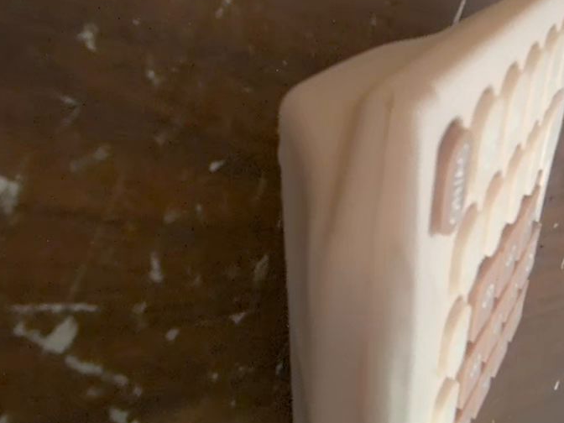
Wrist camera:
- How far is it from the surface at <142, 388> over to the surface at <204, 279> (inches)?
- Estimated: 0.8 inches.
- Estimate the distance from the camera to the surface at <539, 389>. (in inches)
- Around 10.7 inches.
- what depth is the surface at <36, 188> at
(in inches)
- 3.4 inches.
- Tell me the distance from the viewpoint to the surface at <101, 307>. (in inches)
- 3.9 inches from the camera.
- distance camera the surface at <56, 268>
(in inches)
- The depth is 3.6 inches.
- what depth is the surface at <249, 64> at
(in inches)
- About 4.3 inches from the camera.
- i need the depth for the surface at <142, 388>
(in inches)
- I'd say 4.3 inches.
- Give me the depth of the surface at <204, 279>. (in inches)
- Roughly 4.4 inches from the viewpoint.
